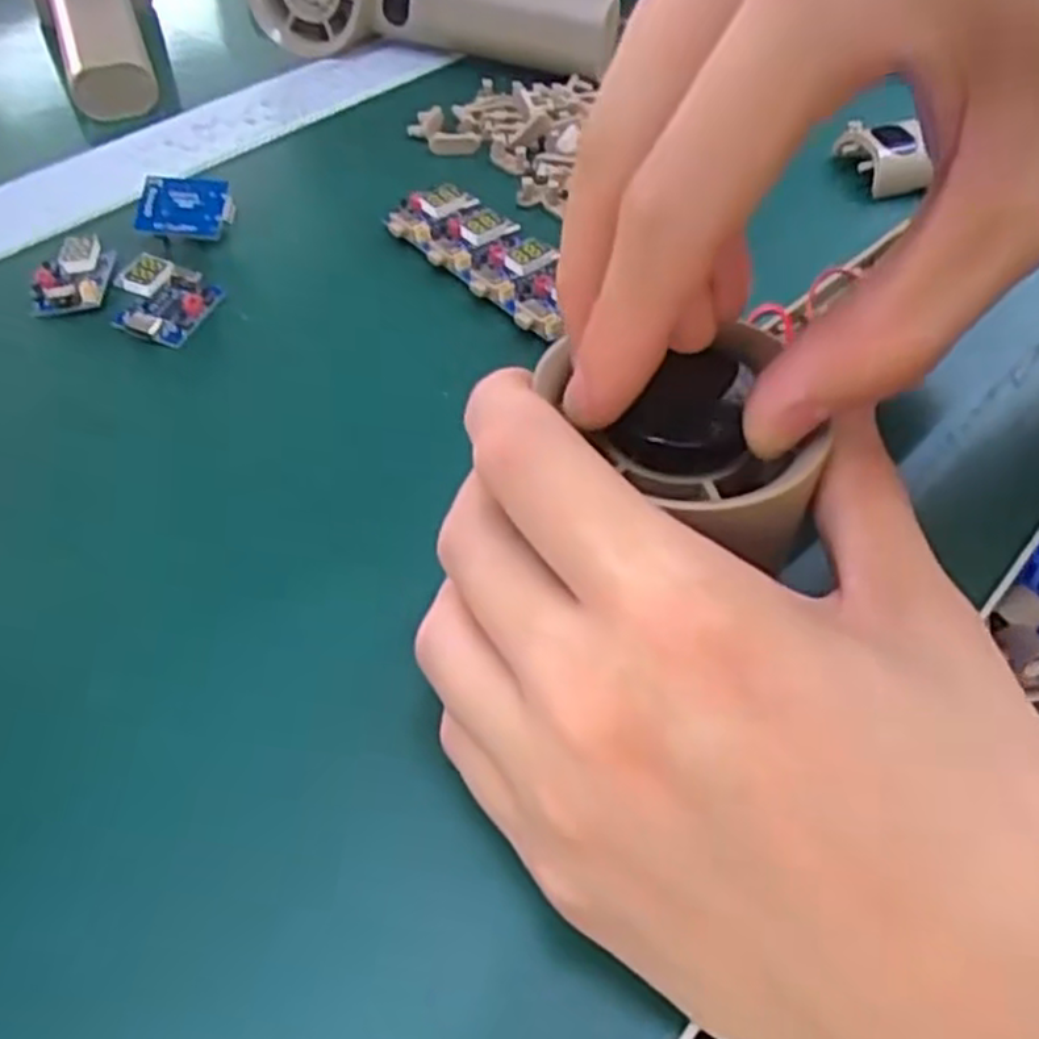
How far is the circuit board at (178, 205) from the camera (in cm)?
30.8
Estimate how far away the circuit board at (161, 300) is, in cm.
28.0
